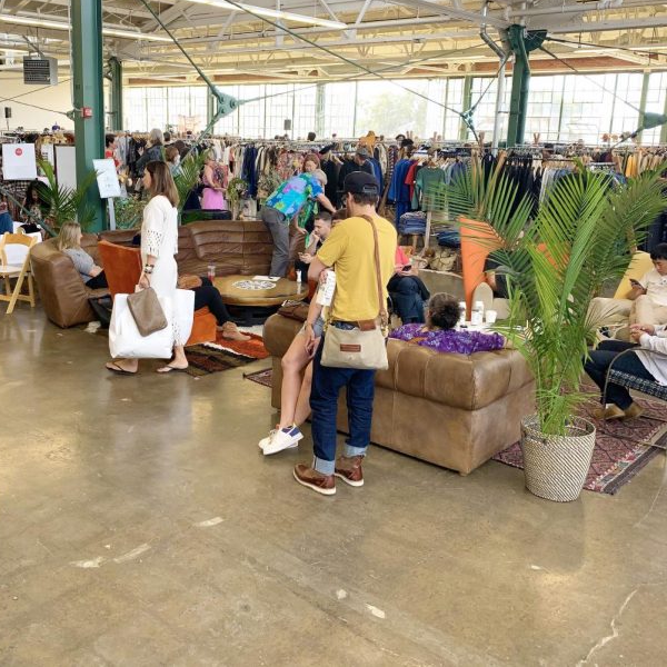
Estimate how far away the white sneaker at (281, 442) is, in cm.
378.3
